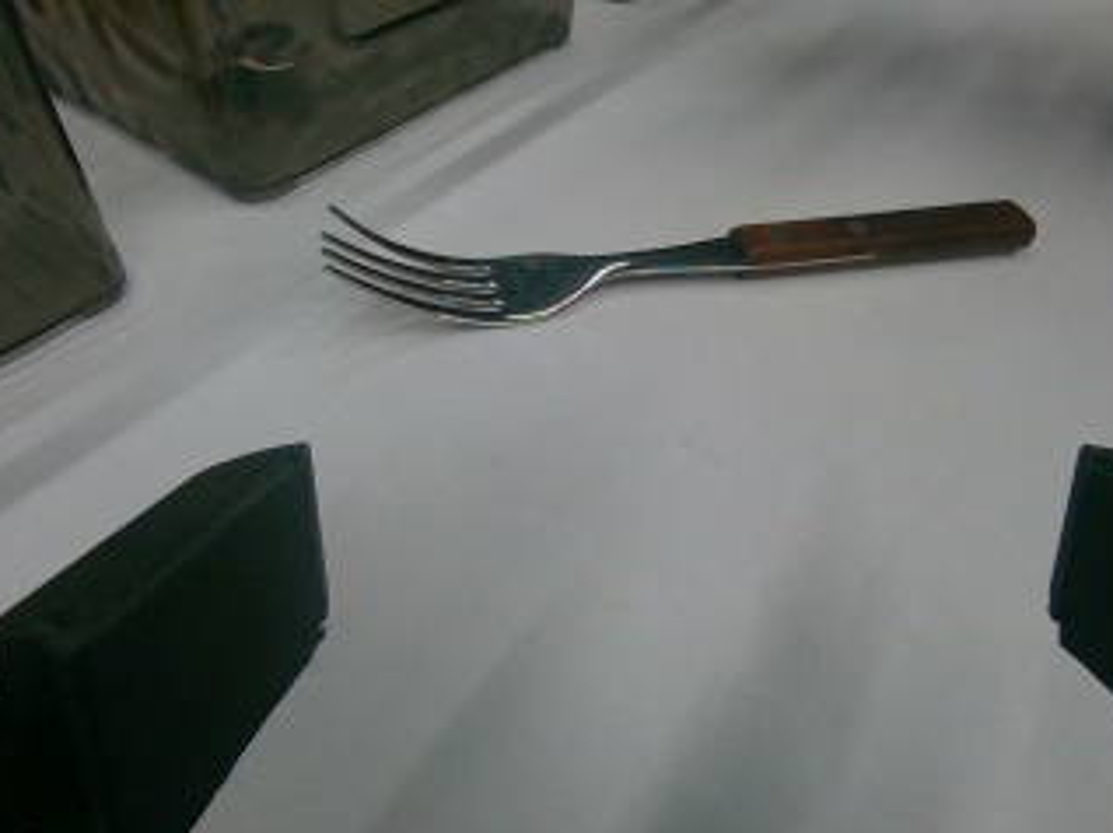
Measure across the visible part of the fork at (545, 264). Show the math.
Actual span ≈ 17.4 cm
Opposite edges: (327, 267), (943, 260)
Span in the image = √((943 − 327)² + (267 − 260)²) = 616 px
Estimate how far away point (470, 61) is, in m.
0.240
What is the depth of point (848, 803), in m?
0.124
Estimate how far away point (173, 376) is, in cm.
16.1
